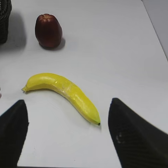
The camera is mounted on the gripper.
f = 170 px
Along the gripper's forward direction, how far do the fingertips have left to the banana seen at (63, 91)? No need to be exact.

around 9 in

